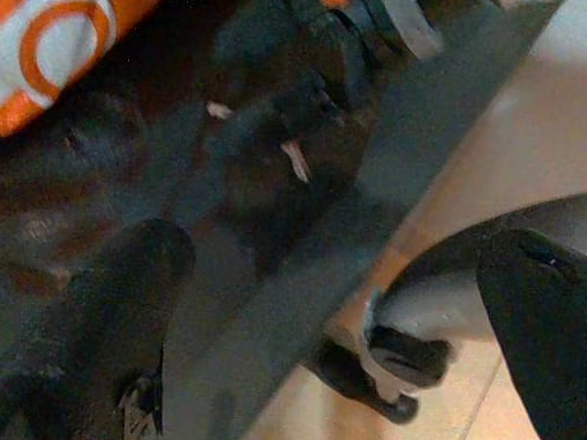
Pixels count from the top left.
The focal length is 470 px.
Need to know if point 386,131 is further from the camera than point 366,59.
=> yes
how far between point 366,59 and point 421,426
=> 72.9 centimeters
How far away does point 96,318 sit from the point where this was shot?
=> 6.5 centimeters
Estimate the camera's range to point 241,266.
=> 23.7 centimeters
